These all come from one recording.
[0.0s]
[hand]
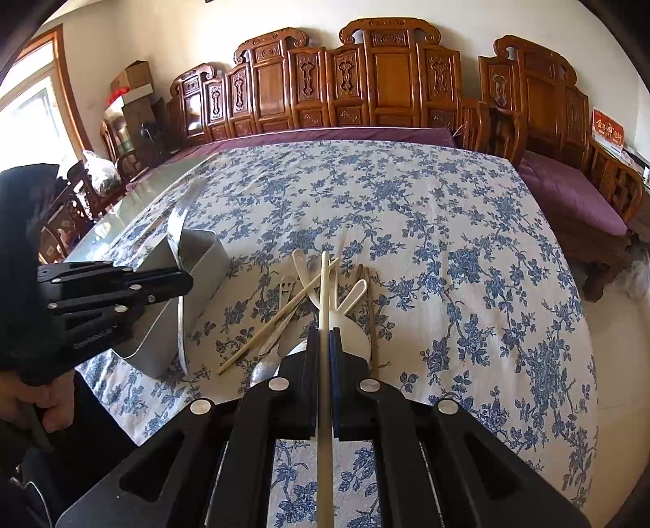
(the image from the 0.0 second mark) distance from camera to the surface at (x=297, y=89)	1121 mm
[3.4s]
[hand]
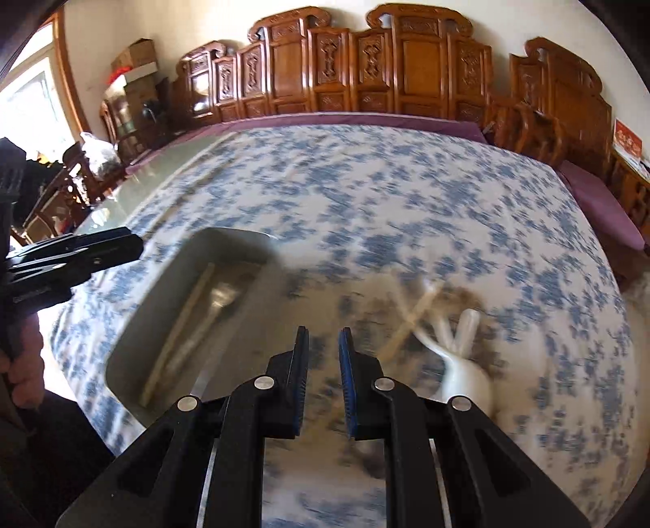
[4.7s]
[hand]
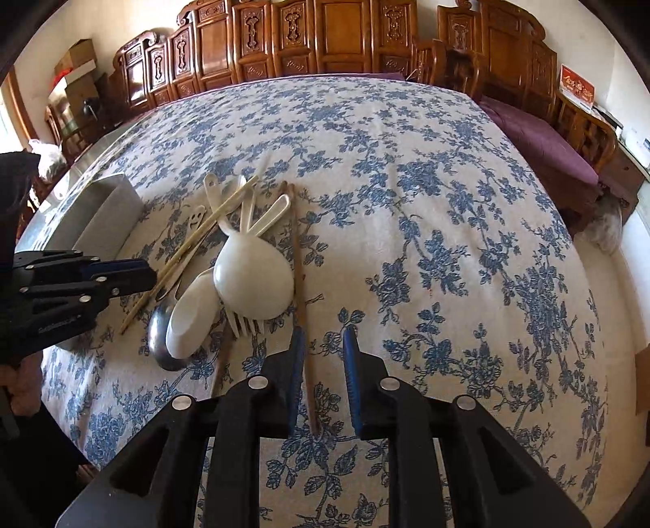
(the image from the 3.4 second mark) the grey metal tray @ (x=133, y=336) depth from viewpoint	194 mm
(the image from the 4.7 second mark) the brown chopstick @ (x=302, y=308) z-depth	162 mm
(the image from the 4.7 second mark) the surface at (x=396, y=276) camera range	169 mm
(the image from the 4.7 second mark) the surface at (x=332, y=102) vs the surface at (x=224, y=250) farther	the surface at (x=332, y=102)
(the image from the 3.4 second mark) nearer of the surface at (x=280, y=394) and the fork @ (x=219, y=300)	the surface at (x=280, y=394)
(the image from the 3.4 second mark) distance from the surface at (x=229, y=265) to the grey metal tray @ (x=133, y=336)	143 mm
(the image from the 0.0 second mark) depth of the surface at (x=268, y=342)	254 mm
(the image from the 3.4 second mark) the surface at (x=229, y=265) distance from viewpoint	289 mm
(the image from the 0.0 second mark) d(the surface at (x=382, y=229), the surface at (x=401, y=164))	246 mm
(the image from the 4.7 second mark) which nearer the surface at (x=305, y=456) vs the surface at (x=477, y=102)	the surface at (x=305, y=456)
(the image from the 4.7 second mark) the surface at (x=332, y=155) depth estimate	259 mm
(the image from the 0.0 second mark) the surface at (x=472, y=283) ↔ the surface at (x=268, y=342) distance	244 mm
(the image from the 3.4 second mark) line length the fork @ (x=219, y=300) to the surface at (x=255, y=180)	269 mm
